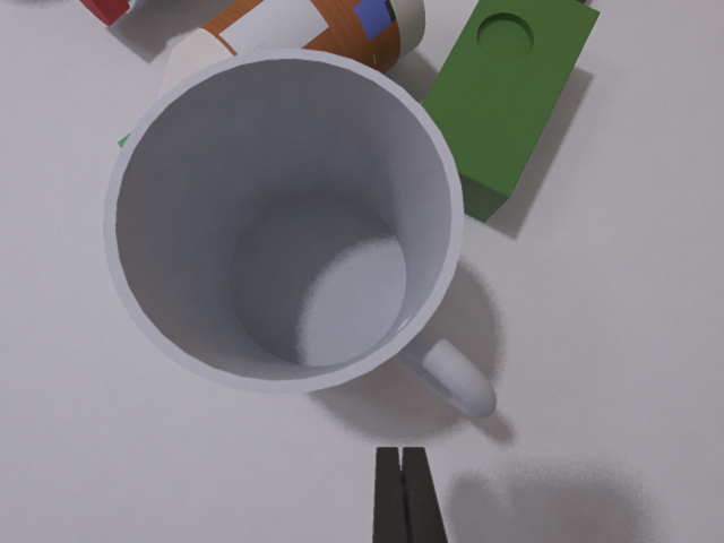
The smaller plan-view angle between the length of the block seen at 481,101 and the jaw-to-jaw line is 62 degrees.
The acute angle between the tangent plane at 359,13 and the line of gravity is 54 degrees.
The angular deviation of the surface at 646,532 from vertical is 90 degrees.
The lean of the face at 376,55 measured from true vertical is 16 degrees.
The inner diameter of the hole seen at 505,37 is 2.5cm.
